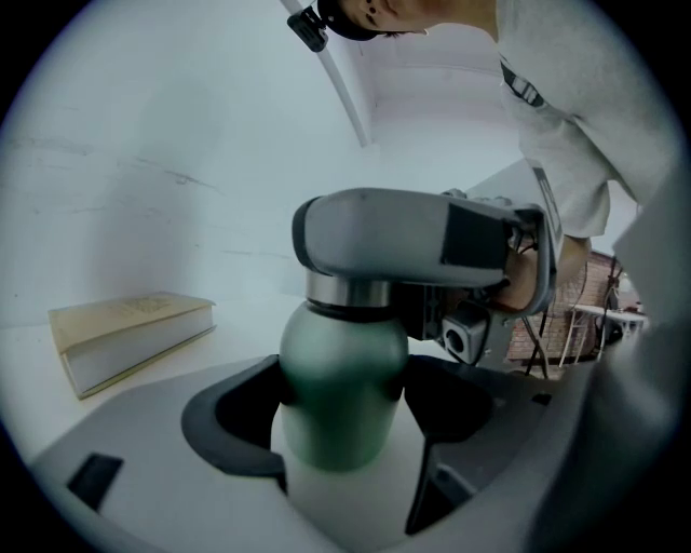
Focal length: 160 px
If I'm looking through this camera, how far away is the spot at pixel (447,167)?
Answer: About 136.2 cm from the camera.
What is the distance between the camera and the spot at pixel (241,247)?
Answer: Roughly 42.1 cm from the viewpoint.
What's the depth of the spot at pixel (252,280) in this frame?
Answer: Depth: 46.9 cm.
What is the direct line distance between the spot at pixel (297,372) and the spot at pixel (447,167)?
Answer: Around 206.3 cm.
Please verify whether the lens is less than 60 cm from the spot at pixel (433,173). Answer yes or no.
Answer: no
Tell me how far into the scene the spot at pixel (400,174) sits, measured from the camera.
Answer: Around 150.1 cm.
